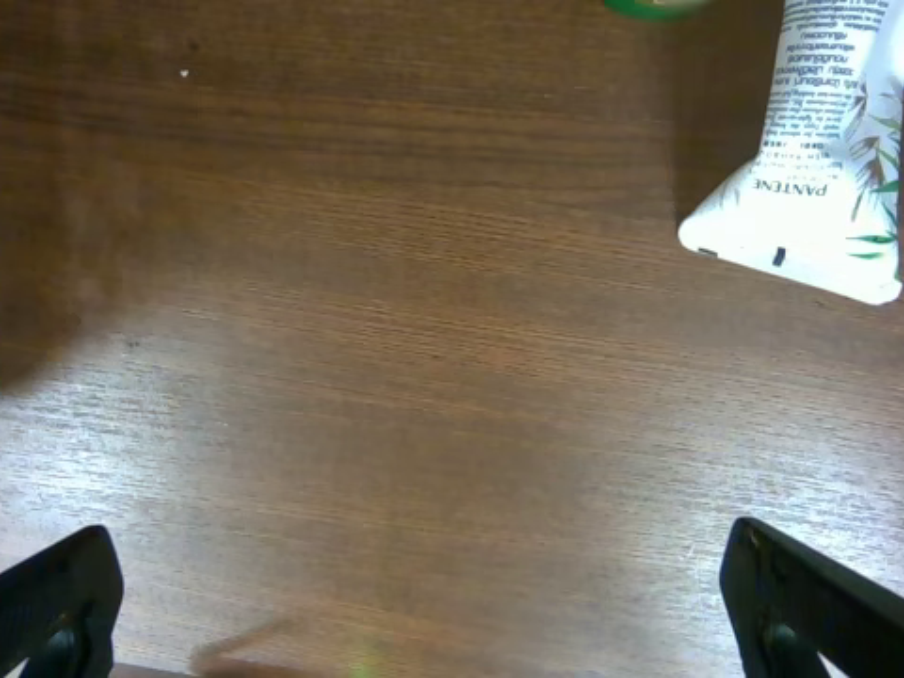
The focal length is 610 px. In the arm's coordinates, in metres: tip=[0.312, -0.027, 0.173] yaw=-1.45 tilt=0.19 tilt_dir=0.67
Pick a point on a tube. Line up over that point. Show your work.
Tube: pixel (797, 217)
Going straight down, the gripper lands at: (465, 296)
Offset right in the image ≈ 0.113 m
Offset up in the image ≈ 0.042 m
Image right, in the arm's axes = (cos(yaw), sin(yaw)) = (cos(-1.45), sin(-1.45)) = (0.121, -0.993)
Image up, in the arm's axes = (-sin(yaw), cos(yaw)) = (0.993, 0.121)
Move = offset right × image right + offset up × image up = 0.113 × (0.121, -0.993) + 0.042 × (0.993, 0.121) = (0.055, -0.107) m
Target = tip + move = (0.312, -0.027) + (0.055, -0.107) = (0.367, -0.134) m
Distance to move = √(0.055² + (-0.107)²) = 0.120 m
Lined up already (within 0.02 m)? 0.120 ≥ 0.02, so no
